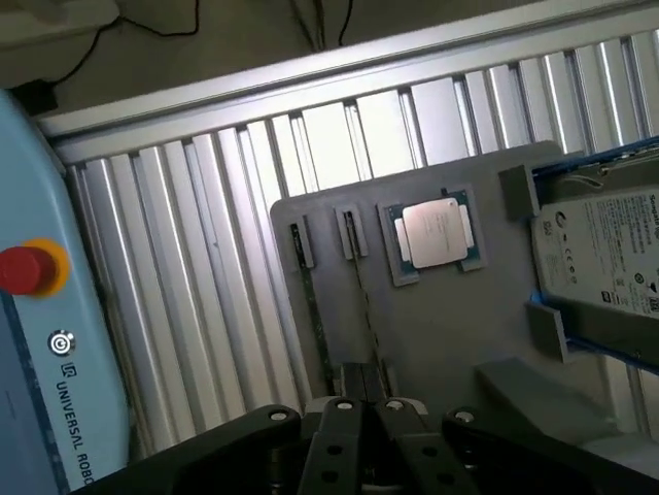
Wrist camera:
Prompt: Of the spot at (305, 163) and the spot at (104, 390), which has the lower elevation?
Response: spot at (305, 163)

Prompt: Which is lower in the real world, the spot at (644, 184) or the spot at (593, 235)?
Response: spot at (593, 235)

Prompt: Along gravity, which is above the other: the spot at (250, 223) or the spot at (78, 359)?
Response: spot at (78, 359)

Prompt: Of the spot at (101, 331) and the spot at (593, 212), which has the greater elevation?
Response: spot at (593, 212)

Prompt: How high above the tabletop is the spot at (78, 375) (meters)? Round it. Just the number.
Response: 0.04

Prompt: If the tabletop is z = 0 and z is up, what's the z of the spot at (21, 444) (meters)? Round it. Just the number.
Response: 0.04

